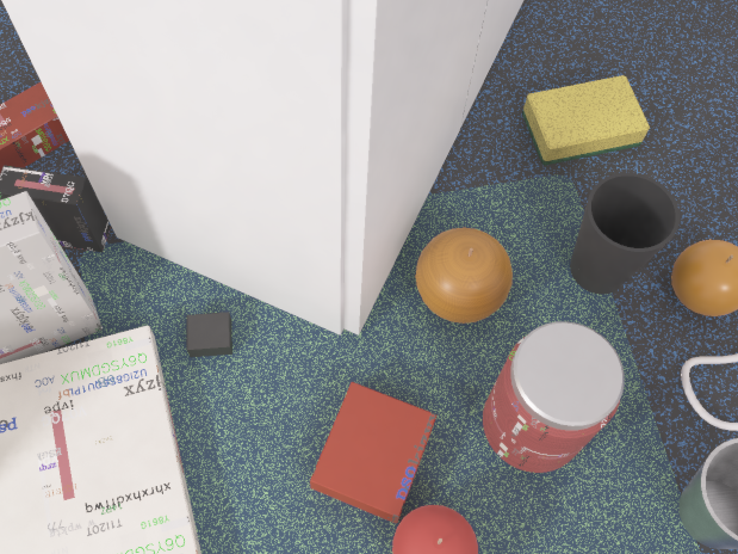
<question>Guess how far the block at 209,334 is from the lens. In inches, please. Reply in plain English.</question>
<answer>The block at 209,334 has a depth from the camera of 28.3 inches.</answer>
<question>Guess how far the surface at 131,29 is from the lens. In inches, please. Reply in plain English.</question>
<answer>The surface at 131,29 has a depth from the camera of 18.7 inches.</answer>
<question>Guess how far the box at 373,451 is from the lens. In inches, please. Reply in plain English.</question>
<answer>The box at 373,451 has a depth from the camera of 26.4 inches.</answer>
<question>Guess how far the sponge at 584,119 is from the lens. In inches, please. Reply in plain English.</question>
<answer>The sponge at 584,119 has a depth from the camera of 31.9 inches.</answer>
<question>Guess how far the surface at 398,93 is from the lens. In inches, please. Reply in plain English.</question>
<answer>The surface at 398,93 has a depth from the camera of 19.9 inches.</answer>
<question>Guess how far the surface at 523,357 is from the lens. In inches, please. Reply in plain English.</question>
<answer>The surface at 523,357 has a depth from the camera of 23.7 inches.</answer>
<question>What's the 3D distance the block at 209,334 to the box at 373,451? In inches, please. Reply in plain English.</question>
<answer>The 3D distance between the block at 209,334 and the box at 373,451 comes to 6.6 inches.</answer>
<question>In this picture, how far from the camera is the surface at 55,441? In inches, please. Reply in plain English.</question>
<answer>The camera is separated from the surface at 55,441 by 26.4 inches.</answer>
